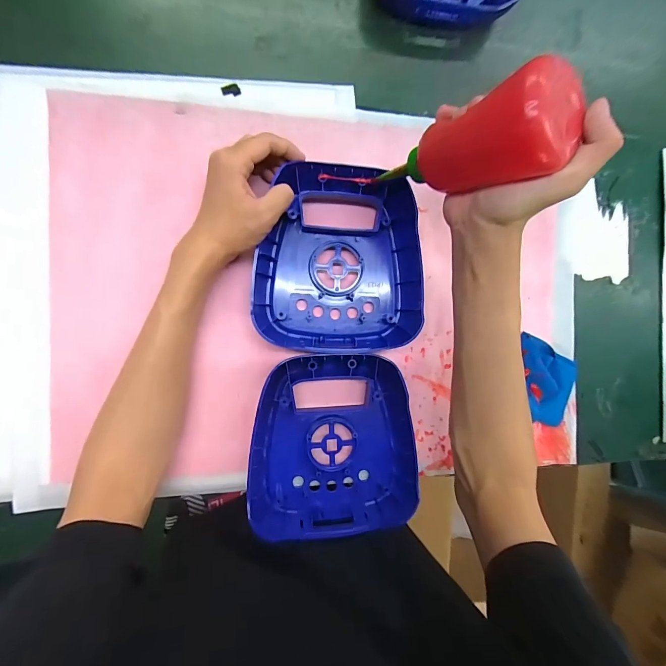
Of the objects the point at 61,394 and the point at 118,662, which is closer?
the point at 118,662

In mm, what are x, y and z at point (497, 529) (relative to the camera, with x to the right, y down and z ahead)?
(134, 160, 284)

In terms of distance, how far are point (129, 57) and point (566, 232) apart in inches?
31.71

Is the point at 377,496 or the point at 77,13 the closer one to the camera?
the point at 377,496

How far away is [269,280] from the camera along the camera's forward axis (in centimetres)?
35.7

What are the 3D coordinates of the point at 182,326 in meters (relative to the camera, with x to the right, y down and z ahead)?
(-0.132, -0.006, 0.305)

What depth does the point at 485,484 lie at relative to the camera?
0.309 metres

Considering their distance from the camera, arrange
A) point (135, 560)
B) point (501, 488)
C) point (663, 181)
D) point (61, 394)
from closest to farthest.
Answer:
point (135, 560)
point (501, 488)
point (61, 394)
point (663, 181)

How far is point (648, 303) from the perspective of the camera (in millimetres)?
435

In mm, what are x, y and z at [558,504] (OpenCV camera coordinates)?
(615, 468, 952)

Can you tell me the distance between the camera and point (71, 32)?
0.575 m

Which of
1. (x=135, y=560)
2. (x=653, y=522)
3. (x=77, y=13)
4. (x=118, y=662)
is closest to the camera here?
(x=118, y=662)

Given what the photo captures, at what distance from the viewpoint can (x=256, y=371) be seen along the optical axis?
0.361 m

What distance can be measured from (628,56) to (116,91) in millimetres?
609

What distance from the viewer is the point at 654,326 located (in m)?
0.437

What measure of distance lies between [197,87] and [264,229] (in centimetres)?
17.8

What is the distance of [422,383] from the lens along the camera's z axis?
388 millimetres

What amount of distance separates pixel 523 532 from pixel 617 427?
266 mm

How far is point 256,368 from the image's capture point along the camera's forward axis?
36.1 centimetres

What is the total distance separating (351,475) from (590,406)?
30.6 centimetres

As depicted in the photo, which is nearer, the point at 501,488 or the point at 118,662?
the point at 118,662

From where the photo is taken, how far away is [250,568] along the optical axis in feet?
1.037

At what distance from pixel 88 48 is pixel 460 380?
0.813m
